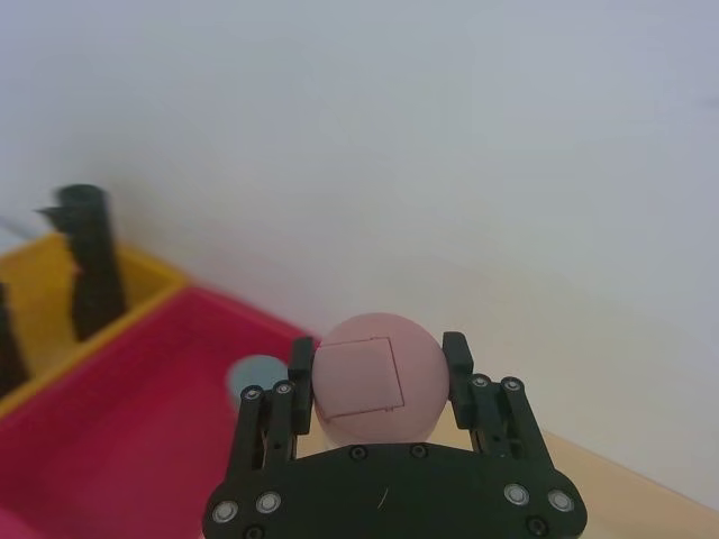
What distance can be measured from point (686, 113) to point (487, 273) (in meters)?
0.15

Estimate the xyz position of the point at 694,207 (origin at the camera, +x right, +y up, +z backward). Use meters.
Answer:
(0.177, 0.033, -0.233)

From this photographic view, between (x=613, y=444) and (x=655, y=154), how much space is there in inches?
9.16

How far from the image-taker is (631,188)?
0.799ft

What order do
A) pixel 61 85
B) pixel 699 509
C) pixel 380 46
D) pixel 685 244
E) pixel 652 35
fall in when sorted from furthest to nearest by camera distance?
pixel 61 85 → pixel 699 509 → pixel 380 46 → pixel 685 244 → pixel 652 35

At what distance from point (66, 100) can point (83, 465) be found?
0.34 m

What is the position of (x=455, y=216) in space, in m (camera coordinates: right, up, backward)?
(0.066, 0.038, -0.311)

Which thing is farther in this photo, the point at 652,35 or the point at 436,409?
the point at 652,35

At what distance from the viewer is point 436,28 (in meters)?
0.26

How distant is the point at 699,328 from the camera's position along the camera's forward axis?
0.882 feet

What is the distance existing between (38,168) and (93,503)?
38.0 cm

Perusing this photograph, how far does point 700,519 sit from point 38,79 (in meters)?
0.69

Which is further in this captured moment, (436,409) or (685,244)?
(685,244)

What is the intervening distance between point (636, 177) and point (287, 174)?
244mm

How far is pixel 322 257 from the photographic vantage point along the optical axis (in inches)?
15.25

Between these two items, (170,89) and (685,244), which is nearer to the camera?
(685,244)

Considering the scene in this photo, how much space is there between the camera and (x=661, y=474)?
337 mm

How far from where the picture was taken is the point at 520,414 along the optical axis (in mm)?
140

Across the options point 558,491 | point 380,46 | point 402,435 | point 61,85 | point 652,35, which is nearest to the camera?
point 558,491

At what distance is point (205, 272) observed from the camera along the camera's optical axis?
18.43 inches

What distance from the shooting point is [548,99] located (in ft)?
0.80

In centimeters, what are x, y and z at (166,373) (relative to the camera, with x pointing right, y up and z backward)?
(-19.3, -10.3, -43.6)

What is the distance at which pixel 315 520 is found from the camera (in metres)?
0.10
